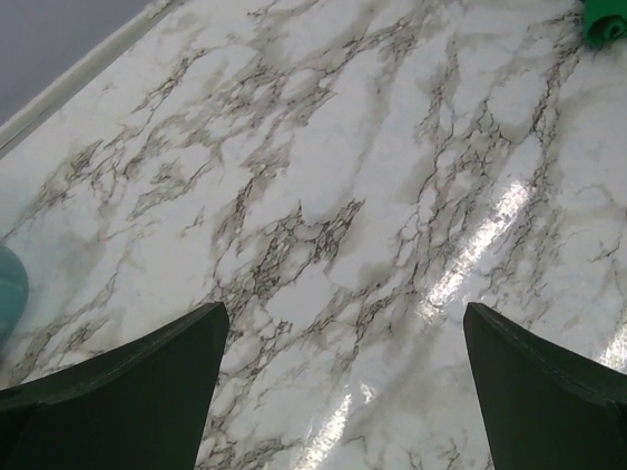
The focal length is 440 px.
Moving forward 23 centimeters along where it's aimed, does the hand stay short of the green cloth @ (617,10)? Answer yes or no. yes
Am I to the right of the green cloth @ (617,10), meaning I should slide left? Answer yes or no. no
